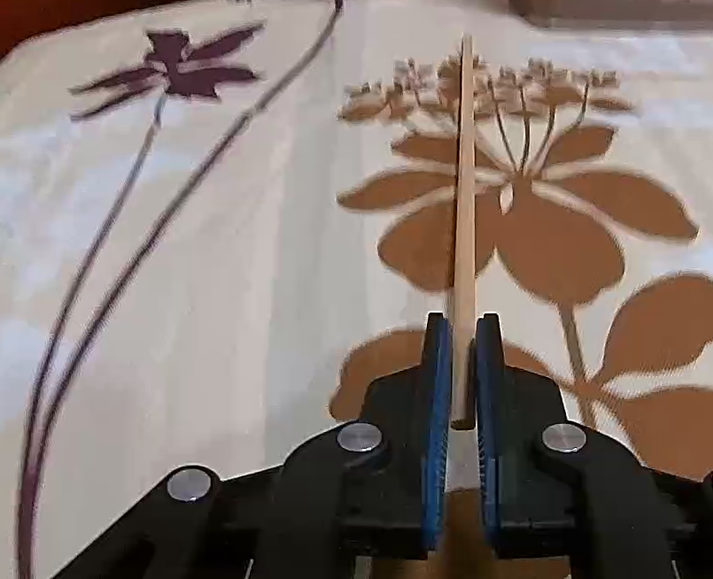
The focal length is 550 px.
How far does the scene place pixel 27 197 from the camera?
227 millimetres

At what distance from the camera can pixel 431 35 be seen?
28.7 cm

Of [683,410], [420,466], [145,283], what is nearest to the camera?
[420,466]

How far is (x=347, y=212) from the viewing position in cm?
19.5

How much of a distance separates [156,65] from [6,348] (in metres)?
0.205

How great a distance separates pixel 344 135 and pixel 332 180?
0.097 feet

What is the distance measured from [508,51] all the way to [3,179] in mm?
283

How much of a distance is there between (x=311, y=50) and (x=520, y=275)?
7.65 inches

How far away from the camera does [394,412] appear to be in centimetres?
8.9

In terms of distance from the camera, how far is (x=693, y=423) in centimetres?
12.4

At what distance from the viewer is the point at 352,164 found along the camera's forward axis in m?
0.214

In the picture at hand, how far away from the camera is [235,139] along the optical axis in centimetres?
23.5

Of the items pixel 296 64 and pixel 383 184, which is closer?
pixel 383 184

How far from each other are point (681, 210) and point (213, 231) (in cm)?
17.5

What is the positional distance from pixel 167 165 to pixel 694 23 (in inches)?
12.80

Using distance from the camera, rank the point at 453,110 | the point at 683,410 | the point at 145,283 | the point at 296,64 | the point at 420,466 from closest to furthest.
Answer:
the point at 420,466 → the point at 683,410 → the point at 145,283 → the point at 453,110 → the point at 296,64

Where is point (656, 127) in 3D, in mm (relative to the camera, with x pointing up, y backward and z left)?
(70, -210, -134)

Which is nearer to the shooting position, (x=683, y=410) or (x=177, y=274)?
(x=683, y=410)

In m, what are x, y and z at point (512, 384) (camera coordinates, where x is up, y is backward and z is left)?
(-0.017, -0.092, -0.026)

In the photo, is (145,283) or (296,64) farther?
(296,64)

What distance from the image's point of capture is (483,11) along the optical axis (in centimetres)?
30.8

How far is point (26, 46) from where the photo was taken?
38.0 cm

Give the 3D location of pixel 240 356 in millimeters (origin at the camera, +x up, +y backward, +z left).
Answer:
(-20, -160, 35)
